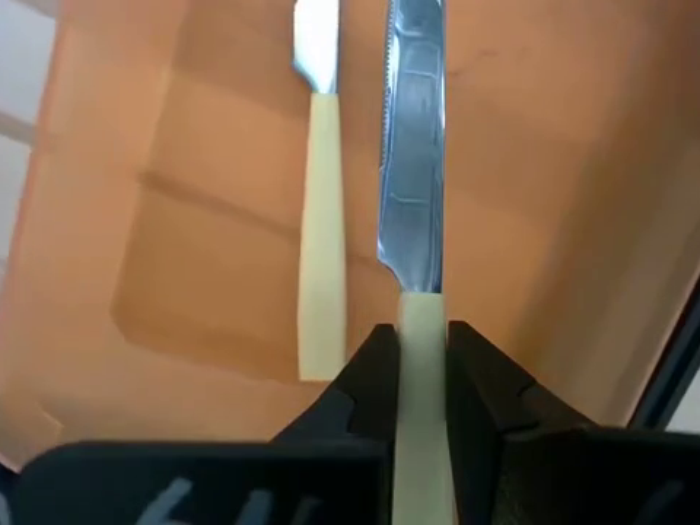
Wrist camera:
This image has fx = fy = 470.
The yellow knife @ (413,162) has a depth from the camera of 106 millimetres.
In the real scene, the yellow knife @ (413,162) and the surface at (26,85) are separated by 147 millimetres, point to point.
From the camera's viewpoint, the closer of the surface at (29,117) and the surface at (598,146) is the surface at (29,117).
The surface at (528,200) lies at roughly 205 millimetres from the camera.
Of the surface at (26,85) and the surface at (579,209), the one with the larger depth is the surface at (579,209).
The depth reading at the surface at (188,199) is 184 millimetres.
